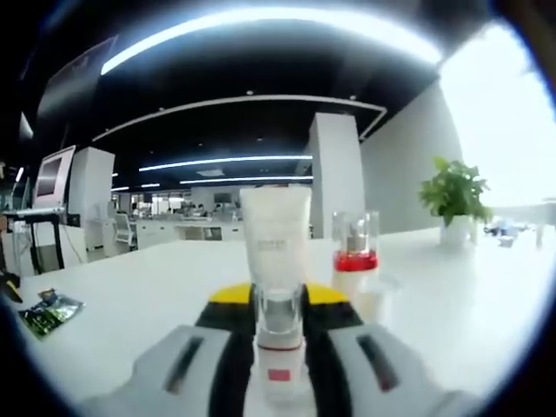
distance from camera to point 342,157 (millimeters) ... 2775
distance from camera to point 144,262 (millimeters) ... 498
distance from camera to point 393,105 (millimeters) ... 2281
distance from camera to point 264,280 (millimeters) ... 128
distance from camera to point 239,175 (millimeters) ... 4775
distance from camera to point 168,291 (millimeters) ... 320
